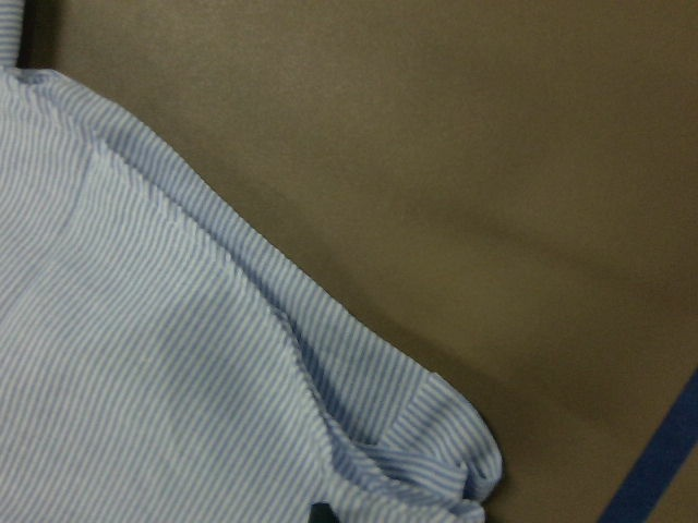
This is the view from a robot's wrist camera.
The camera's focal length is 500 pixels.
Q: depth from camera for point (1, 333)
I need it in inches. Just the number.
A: 6.4
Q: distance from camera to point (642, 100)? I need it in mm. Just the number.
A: 142
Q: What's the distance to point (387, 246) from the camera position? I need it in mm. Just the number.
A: 156
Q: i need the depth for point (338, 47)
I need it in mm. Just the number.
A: 161
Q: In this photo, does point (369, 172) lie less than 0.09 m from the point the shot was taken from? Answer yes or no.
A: No
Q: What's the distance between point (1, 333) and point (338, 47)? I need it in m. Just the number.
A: 0.143
